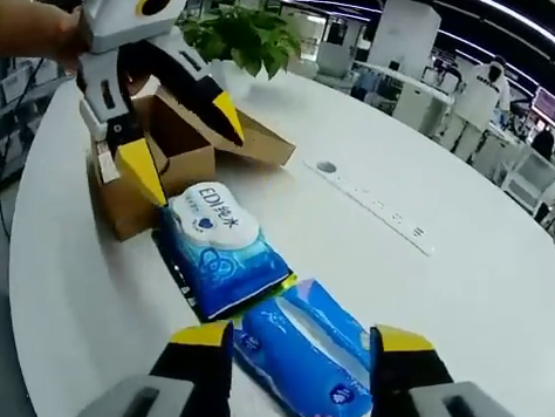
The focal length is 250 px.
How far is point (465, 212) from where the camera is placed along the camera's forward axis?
44.6 centimetres

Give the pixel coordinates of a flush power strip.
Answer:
(378, 207)

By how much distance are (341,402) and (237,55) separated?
70.0cm

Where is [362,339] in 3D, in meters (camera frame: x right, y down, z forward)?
(0.069, 0.110, 0.178)

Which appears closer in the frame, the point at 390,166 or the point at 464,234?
the point at 464,234

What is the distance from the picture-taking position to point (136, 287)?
0.237 metres

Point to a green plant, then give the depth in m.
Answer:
(249,36), 0.560 m

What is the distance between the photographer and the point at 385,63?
14.530 ft

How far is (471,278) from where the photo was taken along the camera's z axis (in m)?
0.303

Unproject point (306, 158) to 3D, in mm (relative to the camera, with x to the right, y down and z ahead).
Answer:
(57, -100, 487)

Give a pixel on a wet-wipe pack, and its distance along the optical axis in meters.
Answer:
[223, 246], 0.220 meters

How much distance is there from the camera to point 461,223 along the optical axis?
0.412m

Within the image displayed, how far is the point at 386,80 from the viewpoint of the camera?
3.661 meters

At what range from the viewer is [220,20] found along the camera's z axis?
535mm

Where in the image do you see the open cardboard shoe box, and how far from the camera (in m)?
(168, 147), 0.435 m

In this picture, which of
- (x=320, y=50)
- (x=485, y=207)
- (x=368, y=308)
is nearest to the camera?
(x=368, y=308)

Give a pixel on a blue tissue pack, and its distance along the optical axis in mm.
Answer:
(303, 359), 161 mm

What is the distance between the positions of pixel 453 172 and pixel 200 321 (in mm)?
743

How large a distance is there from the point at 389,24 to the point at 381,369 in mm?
6135

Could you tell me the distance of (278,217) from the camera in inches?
13.90

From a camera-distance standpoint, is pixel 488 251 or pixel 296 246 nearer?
pixel 296 246

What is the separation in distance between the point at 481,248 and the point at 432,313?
0.235m
